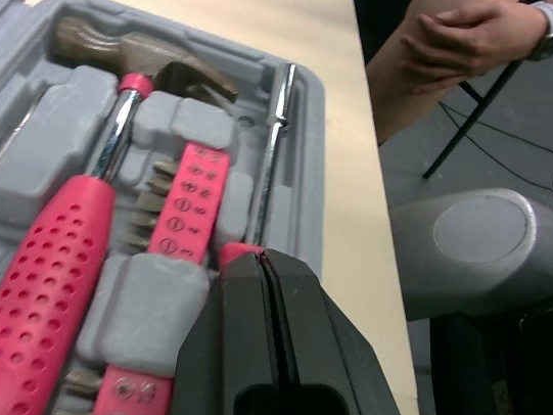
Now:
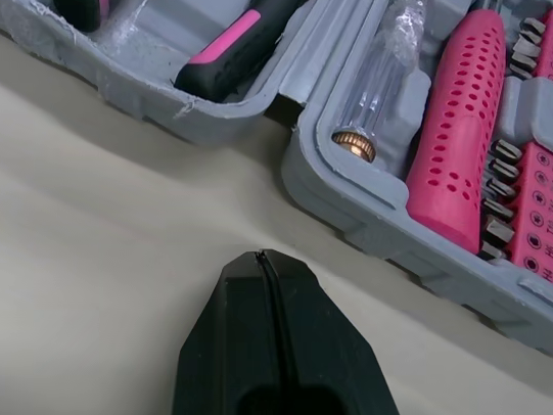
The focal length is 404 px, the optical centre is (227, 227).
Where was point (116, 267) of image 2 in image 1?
out of view
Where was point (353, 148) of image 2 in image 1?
out of view
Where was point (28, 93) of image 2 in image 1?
out of view
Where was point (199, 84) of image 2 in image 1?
out of view
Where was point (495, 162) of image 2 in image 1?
[63, 406]
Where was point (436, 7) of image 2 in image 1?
out of view
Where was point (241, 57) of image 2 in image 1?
out of view
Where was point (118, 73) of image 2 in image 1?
out of view
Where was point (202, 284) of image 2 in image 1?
out of view
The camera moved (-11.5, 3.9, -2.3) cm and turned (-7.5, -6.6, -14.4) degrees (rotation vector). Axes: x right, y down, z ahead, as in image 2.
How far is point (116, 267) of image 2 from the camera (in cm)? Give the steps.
Same point in image 1: out of view, so can't triangulate
Estimated depth ≈ 9.7 cm
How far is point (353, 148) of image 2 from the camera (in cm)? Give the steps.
Same point in image 1: out of view, so can't triangulate
Estimated depth ≈ 10.5 cm
